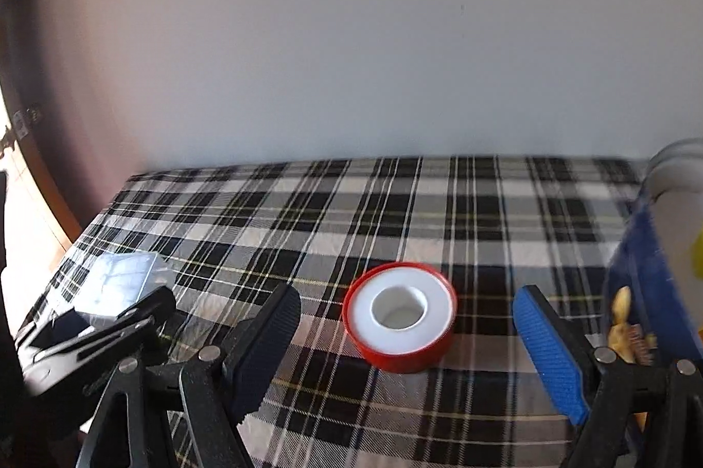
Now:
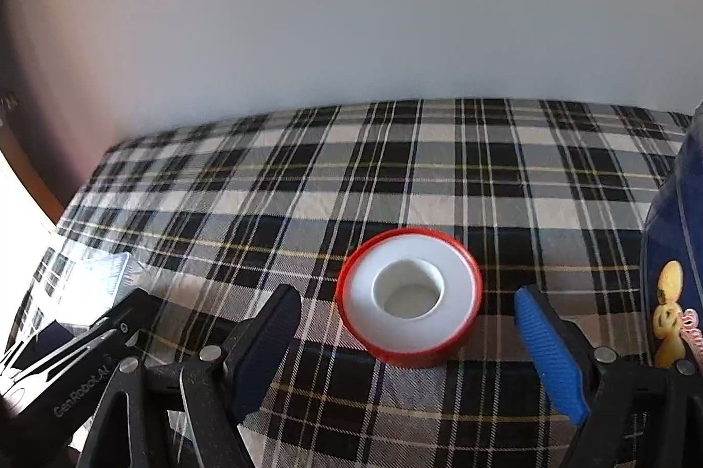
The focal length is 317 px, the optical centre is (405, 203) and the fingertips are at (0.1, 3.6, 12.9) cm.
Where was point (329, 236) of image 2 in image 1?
[337, 269]
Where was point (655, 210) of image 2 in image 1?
[619, 248]
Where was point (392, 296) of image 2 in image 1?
[387, 315]
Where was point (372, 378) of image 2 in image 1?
[367, 380]
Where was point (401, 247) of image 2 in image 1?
[396, 276]
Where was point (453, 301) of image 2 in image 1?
[434, 316]
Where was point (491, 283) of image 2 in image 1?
[469, 309]
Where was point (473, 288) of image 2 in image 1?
[450, 307]
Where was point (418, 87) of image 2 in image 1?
[418, 146]
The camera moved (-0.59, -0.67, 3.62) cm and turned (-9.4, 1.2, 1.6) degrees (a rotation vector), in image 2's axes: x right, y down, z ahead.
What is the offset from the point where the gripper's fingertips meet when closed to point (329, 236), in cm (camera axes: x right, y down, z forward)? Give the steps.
Same point in image 1: (337, 269)
Lens distortion: too large to triangulate
Estimated depth ≈ 16.6 cm
Right of the camera = (x − centre x) × depth ÷ focal length = (329 − 405) × 16.6 ÷ 317 = -4.0 cm
Down from the camera = (y − centre y) × depth ÷ focal length = (236 − 203) × 16.6 ÷ 317 = 1.7 cm
From the fingertips = (right, down, depth) − fingertips = (-4.0, 1.7, 16.6) − (0.1, 3.6, 12.9) = (-4.1, -1.9, 3.7) cm
Is that point where the fingertips would close? no
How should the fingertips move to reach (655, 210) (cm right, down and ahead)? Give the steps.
Same point in image 1: (619, 248)
Lens distortion: too large to triangulate
Estimated depth ≈ 13.4 cm
Right of the camera ≈ 13.8 cm
Down from the camera ≈ 0.4 cm
From the fingertips = (right, down, depth) − fingertips = (13.8, 0.4, 13.4) − (0.1, 3.6, 12.9) = (13.7, -3.2, 0.5) cm
Is that point where the fingertips would close? no
